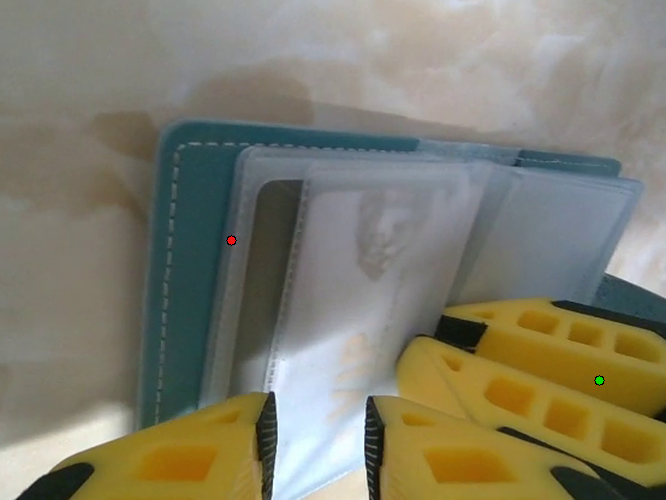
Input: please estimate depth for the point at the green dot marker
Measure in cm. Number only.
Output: 11.9
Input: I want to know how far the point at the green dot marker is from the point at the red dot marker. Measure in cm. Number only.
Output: 9.7
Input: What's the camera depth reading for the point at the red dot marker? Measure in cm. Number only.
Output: 8.6
